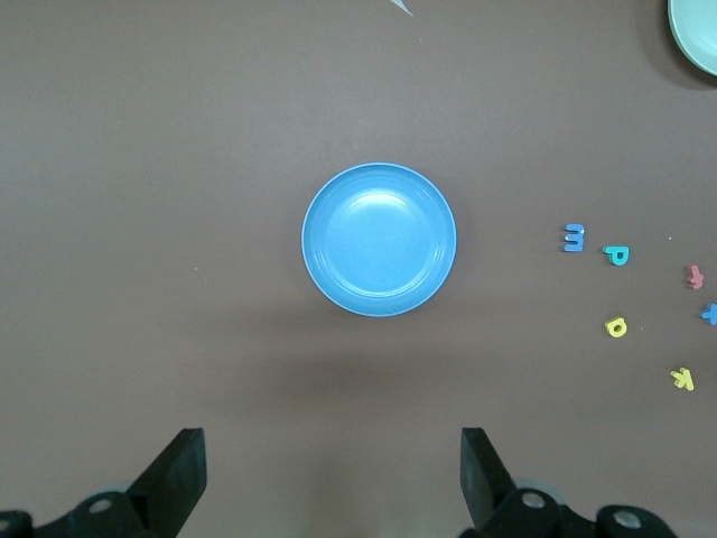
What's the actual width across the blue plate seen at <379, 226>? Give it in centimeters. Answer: 19.5 centimeters
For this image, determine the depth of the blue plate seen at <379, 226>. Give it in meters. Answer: 0.570 meters
